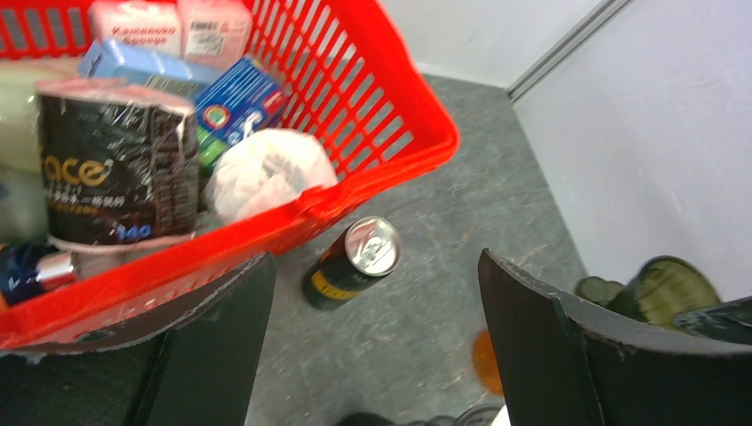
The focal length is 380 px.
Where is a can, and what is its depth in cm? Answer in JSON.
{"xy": [358, 261], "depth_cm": 32.8}
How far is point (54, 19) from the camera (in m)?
0.342
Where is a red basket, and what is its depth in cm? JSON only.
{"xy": [327, 43], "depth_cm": 35.9}
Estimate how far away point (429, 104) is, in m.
0.308
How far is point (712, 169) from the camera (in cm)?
59.3
